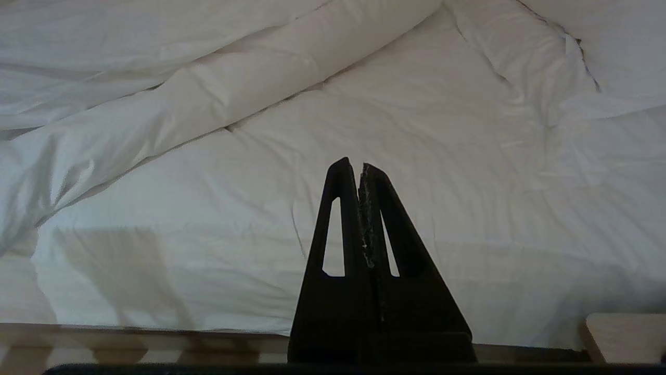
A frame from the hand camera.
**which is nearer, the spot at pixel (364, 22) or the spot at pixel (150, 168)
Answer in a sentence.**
It's the spot at pixel (150, 168).

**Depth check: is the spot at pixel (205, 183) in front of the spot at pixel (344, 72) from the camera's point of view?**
Yes

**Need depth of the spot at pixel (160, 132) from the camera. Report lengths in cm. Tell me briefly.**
Around 45.2 centimetres.

